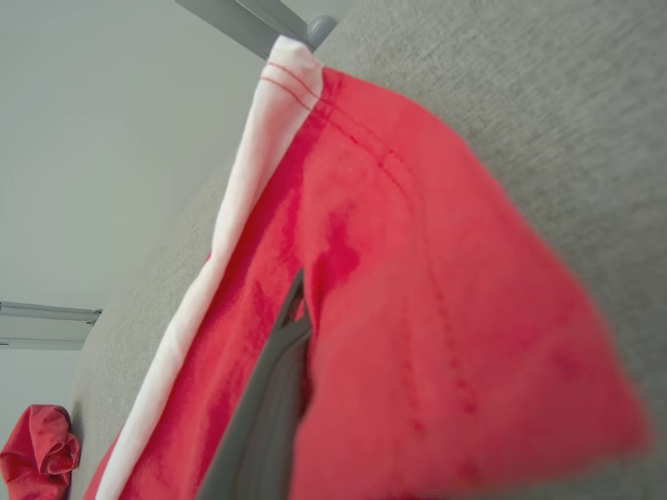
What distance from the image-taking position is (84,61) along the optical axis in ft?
1.34

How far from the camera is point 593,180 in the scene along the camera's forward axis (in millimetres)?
83

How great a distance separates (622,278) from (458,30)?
97 millimetres

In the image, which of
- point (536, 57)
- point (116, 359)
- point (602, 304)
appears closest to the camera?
point (602, 304)

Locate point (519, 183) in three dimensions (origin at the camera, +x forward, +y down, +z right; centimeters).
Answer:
(9.4, -1.8, 4.9)

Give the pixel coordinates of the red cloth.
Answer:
(420, 313)

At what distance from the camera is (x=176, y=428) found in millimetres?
131

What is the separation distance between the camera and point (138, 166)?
22.61 inches

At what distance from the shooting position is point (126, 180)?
0.59m

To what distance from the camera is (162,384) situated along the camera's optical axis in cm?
12.9

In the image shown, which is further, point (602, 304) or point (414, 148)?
point (414, 148)

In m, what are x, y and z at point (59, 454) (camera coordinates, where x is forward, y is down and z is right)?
(0.317, 0.207, -0.276)

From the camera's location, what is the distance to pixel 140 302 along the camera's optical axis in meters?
0.29

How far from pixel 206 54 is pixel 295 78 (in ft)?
1.33

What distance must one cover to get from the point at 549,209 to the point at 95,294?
3.660 ft

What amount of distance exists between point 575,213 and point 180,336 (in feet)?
0.43

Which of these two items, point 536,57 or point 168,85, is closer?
point 536,57

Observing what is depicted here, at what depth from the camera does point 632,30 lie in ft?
0.28
